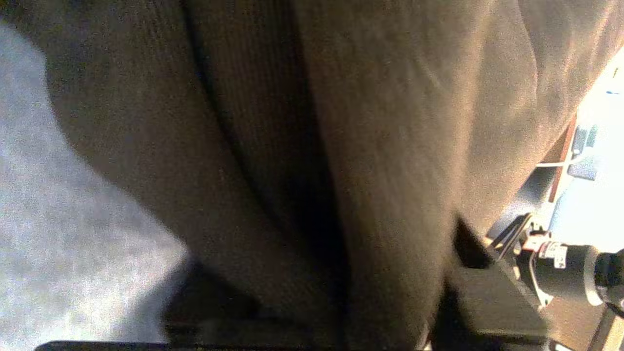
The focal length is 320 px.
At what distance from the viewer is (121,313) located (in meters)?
0.086

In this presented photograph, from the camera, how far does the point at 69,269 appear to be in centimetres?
7.4

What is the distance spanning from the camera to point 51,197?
2.70 inches

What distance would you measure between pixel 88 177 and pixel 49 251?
0.018m

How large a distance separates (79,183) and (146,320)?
0.046 metres

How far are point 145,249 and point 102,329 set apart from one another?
0.077ft

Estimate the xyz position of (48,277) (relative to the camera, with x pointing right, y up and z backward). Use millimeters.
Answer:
(-60, -22, -71)

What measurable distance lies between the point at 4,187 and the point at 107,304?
1.51 inches

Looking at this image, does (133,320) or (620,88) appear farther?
(620,88)

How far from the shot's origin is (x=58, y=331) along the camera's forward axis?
0.076m

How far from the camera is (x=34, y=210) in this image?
0.216ft

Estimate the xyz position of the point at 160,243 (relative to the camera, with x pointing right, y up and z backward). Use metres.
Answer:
(-0.043, -0.018, -0.088)

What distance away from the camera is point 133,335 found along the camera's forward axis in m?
0.091

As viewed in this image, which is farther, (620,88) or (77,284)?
(620,88)

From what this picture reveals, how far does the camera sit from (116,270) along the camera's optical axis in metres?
0.081

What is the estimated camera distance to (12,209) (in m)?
0.063

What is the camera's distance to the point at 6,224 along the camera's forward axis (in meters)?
0.063

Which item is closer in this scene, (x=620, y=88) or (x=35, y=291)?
(x=35, y=291)

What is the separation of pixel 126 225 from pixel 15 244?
0.069 feet

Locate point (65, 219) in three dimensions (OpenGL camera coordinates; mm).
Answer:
(-55, -9, -70)
